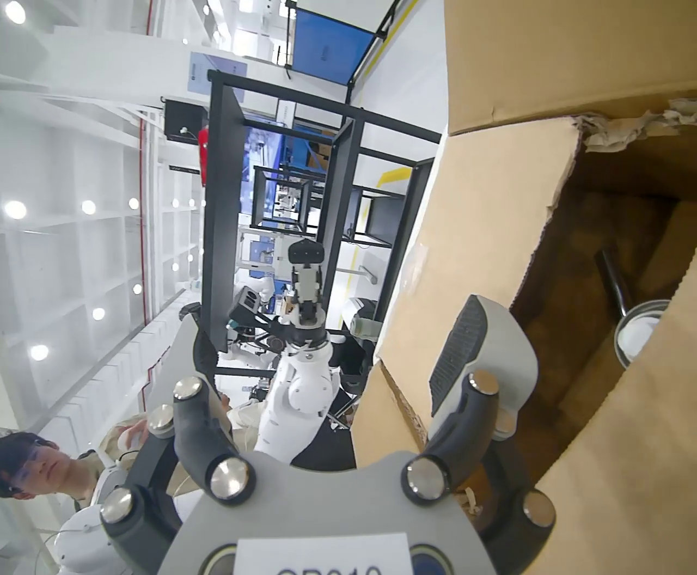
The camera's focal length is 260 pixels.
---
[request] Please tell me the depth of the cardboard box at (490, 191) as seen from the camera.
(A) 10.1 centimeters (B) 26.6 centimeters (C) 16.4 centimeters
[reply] C
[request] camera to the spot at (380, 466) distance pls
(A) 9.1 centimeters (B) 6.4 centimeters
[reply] B
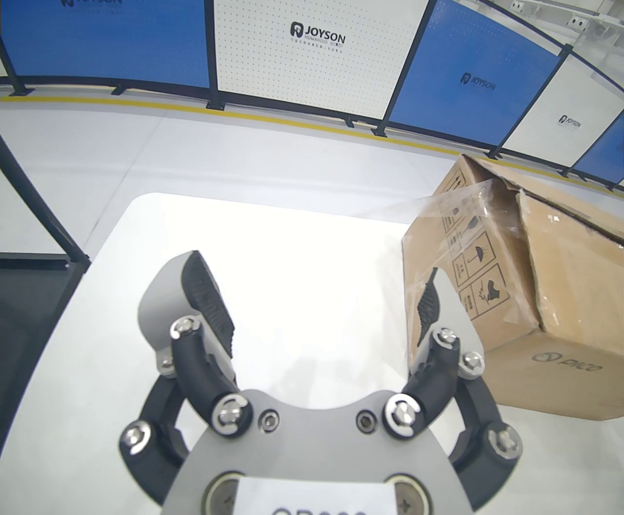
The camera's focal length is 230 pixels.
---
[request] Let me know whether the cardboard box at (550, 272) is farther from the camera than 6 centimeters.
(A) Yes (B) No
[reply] A
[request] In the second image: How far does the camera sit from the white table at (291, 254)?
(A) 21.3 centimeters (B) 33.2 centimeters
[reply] B
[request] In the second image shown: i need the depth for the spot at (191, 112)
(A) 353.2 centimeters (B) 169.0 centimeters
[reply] B
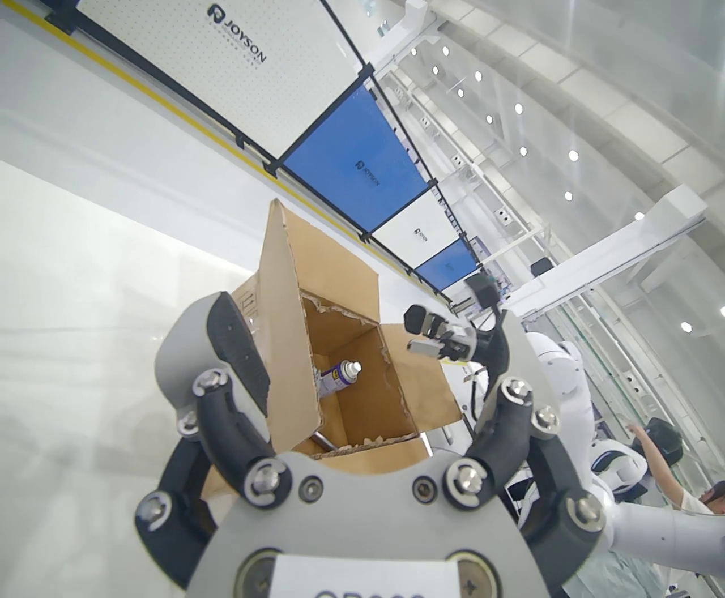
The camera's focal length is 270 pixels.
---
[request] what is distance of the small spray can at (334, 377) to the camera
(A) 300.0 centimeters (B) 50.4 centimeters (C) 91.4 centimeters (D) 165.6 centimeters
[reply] B
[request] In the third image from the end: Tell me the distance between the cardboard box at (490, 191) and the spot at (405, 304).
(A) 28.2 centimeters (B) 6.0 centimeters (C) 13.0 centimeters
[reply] C
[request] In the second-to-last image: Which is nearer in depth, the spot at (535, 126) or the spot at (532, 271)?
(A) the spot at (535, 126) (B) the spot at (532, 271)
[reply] B
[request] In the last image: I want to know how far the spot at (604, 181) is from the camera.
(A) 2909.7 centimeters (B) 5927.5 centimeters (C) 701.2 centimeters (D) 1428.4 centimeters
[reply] C
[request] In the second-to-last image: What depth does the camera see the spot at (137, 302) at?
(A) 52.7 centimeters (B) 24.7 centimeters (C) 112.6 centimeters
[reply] B
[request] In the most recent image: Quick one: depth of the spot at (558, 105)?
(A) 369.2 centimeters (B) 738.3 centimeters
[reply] B
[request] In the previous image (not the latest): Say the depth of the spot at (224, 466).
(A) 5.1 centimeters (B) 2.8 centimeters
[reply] A
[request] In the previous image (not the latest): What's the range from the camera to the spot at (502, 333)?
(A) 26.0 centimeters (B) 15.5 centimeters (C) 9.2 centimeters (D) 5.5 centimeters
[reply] B
